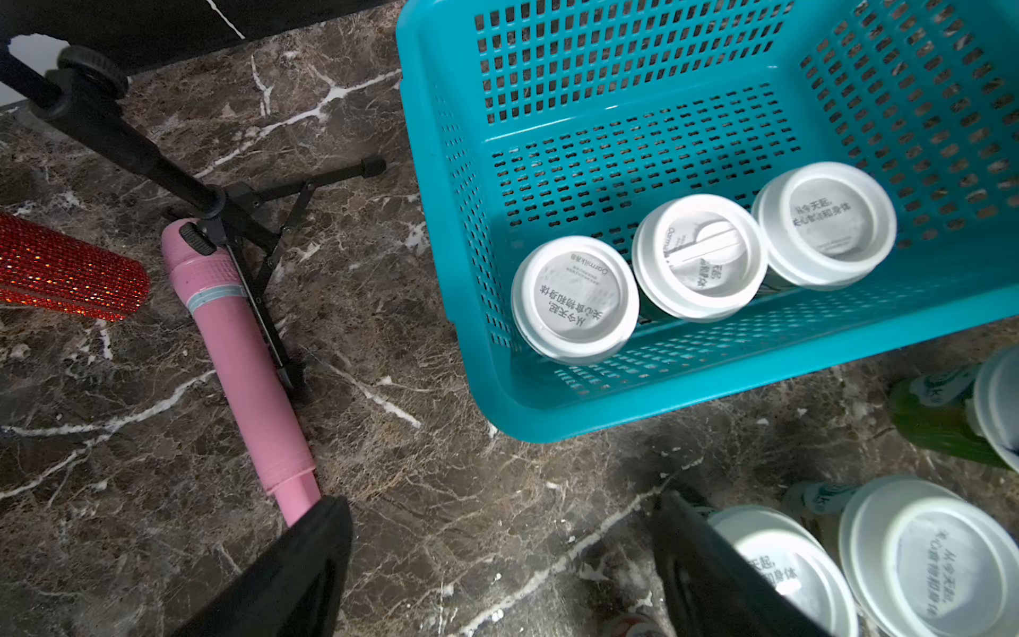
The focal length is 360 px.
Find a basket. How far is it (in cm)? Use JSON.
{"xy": [585, 111], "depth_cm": 31.3}
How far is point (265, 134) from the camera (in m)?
0.330
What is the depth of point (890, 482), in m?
0.179
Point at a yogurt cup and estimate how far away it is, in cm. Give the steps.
Location: (575, 286)
Opposite edges: (575, 236), (575, 364)
Size in pixels = 364 − 236 = 128 px
Actual size ≈ 6.8 cm
Distance = focal length × actual size ÷ size in pixels = 360 × 6.8 ÷ 128 = 19.1 cm
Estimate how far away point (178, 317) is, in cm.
29.2
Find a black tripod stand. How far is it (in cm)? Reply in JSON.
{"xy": [86, 80], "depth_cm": 15.5}
